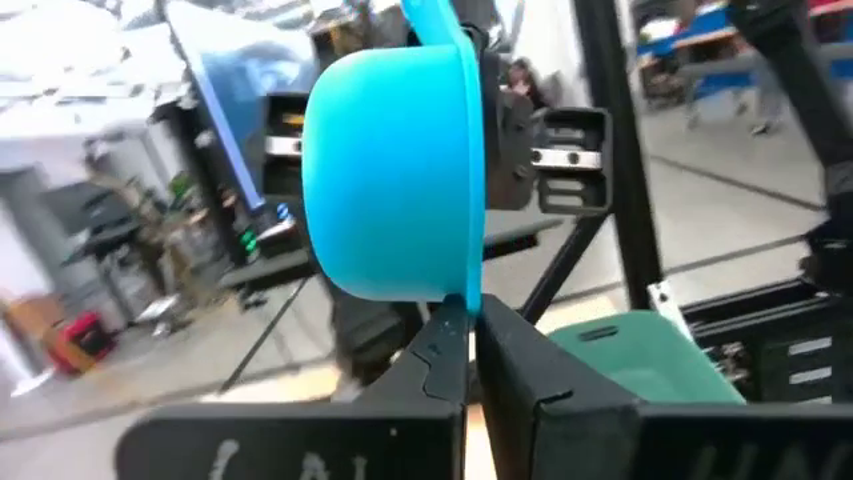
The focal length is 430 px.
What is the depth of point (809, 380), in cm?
51.6
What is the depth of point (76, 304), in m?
3.86
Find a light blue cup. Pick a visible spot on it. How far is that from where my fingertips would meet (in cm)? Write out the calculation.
Where the fingertips would meet: pixel (470, 319), depth ~ 11.0 cm
Light blue cup: pixel (392, 135), depth ~ 9.9 cm
Forward = object depth - fingertip depth = 9.9 - 11.0 = -1.1 cm
Right of the fingertips ~ -1.9 cm
Down from the fingertips ~ -4.4 cm
Distance = sqrt(forward**2 + right**2 + down**2) = sqrt((-1.1)**2 + (-1.9)**2 + (-4.4)**2) = 4.9 cm
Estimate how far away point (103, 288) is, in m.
3.94
